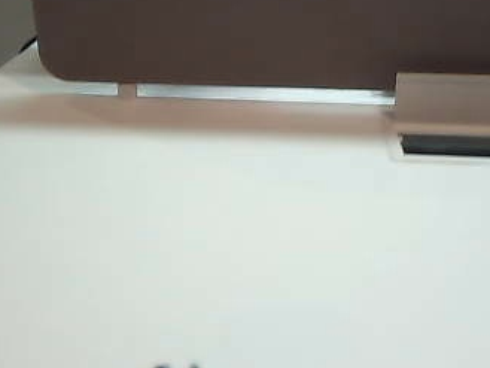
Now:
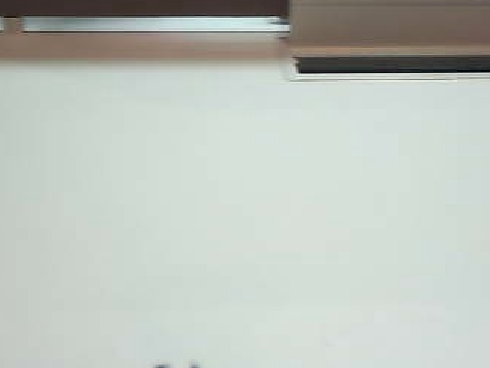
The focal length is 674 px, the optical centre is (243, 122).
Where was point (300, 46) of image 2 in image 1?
[405, 123]
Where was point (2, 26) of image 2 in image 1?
[118, 91]
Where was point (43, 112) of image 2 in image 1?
[154, 186]
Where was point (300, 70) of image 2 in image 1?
[405, 149]
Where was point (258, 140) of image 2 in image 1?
[363, 230]
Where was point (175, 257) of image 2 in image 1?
[280, 359]
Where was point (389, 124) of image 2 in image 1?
out of view
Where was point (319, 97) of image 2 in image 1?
[426, 183]
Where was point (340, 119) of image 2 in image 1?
[448, 210]
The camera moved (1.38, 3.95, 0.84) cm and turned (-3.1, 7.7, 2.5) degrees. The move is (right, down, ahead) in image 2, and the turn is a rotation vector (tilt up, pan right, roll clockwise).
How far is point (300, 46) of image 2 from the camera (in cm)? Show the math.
In image 1: (405, 123)
Lens distortion: small
With the camera's turn undone = (405, 123) rotated by (3.1, -7.7, -2.5) degrees = (311, 82)
Shift in y = 82 - 46 = 36 px
Pixels from centre = 82 - 122 = -40 px
Depth = (focal length * move down - pixels from centre * move ahead) / shift = (674 * 3.95 - (-40) * 0.84) / 36 = (2662.3 - (-33.6)) / 36 = 2695.9 / 36 = 74.9 cm
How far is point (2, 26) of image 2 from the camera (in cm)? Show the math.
In image 1: (118, 91)
Lens distortion: small
With the camera's turn undone = (118, 91) rotated by (3.1, -7.7, -2.5) degrees = (19, 60)
Shift in y = 60 - 26 = 34 px
Pixels from centre = 60 - 122 = -62 px
Depth = (focal length * move down - pixels from centre * move ahead) / shift = (674 * 3.95 - (-62) * 0.84) / 34 = (2662.3 - (-52.08)) / 34 = 2714.38 / 34 = 79.8 cm
